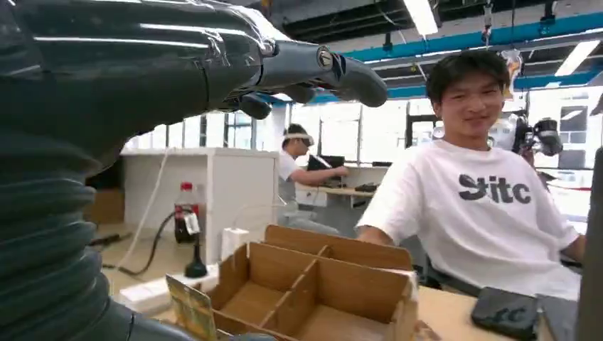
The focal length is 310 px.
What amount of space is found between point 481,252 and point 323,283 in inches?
23.31

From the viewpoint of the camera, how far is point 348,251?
344mm

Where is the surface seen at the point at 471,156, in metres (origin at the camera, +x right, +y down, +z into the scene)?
(0.457, -0.043, 0.837)

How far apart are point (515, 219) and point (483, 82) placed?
0.360m

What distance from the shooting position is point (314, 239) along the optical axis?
0.367 meters

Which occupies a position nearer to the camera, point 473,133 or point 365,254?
point 365,254

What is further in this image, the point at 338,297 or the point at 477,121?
the point at 477,121

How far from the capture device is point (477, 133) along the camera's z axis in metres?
0.811

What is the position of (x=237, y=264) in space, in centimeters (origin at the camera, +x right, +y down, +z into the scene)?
(-8.4, 11.2, 36.9)

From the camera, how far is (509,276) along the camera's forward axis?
0.732 m

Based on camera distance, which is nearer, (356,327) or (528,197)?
(356,327)

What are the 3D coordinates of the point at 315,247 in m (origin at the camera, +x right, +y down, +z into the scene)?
(0.011, 0.091, 0.366)

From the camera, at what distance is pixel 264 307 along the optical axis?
339mm

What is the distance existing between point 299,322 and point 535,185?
856mm

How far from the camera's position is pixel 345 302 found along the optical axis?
320mm

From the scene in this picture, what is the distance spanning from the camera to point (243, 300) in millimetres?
354

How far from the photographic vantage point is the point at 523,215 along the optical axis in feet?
2.586

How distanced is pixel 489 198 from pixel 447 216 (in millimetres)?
125

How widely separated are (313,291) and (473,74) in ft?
2.311

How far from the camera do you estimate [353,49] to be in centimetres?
383.8

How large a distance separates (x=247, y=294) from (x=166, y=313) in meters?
0.156
